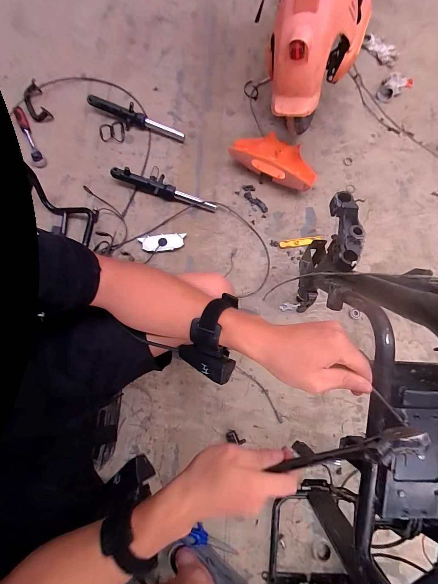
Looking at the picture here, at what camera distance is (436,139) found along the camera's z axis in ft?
3.458

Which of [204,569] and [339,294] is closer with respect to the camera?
[339,294]

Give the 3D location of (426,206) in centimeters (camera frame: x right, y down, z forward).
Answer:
(73.0, -29.9, 97.5)

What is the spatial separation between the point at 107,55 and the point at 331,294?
1.284m

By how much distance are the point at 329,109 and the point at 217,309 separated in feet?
3.773

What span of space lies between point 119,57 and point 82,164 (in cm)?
47.2

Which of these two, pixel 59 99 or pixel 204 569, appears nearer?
pixel 204 569

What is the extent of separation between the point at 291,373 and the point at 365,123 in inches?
46.61

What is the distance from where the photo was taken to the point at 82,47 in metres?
1.080

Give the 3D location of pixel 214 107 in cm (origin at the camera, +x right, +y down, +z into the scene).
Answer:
(-1.8, -69.7, 105.3)

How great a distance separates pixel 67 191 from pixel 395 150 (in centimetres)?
118.6

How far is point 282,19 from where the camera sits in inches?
28.31

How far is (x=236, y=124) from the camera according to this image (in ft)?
3.418

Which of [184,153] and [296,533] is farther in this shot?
[184,153]

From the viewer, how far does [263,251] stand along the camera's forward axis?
90.1cm

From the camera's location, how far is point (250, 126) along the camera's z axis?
1.037 meters

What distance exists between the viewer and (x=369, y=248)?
930 mm

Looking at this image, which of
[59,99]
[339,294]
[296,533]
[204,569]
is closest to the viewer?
[339,294]

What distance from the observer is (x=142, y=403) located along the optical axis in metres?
0.774

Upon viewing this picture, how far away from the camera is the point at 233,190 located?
0.961m

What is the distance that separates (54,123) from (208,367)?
1.081 meters

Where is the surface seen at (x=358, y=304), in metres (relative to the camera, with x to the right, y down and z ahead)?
(0.172, 0.016, 0.338)

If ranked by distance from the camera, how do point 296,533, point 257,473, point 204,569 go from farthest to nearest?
point 296,533 > point 204,569 > point 257,473
